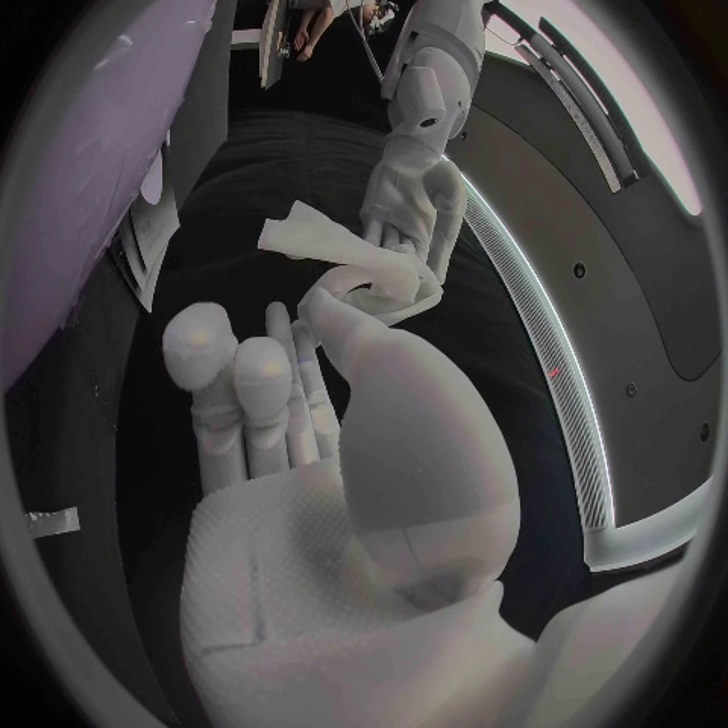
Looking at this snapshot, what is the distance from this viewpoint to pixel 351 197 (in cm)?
95.2

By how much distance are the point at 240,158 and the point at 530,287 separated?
1949 millimetres

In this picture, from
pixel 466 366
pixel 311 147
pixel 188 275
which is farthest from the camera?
pixel 311 147

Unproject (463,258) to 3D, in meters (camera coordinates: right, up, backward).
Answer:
(0.664, 0.528, -1.134)

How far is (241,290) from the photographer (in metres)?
0.548

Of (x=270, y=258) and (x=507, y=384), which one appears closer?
(x=270, y=258)

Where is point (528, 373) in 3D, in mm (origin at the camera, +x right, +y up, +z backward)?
(992, -52, -951)

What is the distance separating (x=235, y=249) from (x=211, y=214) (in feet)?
0.788

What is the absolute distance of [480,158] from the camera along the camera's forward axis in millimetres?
1192

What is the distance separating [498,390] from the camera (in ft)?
2.581

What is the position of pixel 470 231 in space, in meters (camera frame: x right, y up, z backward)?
(0.935, 0.876, -1.421)

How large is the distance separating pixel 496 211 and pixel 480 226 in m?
0.177

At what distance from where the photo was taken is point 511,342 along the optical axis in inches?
38.98

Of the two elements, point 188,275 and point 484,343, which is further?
point 484,343

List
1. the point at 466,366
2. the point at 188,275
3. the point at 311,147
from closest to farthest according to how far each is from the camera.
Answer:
the point at 188,275 < the point at 466,366 < the point at 311,147

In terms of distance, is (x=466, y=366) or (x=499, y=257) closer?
(x=466, y=366)

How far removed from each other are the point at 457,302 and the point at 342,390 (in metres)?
0.708

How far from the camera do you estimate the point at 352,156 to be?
1.226 meters

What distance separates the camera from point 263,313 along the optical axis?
1.778 ft

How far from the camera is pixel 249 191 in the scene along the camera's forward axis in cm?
73.8

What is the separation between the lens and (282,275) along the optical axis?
0.615 m

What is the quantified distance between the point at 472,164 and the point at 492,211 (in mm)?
424

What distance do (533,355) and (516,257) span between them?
1.872 feet
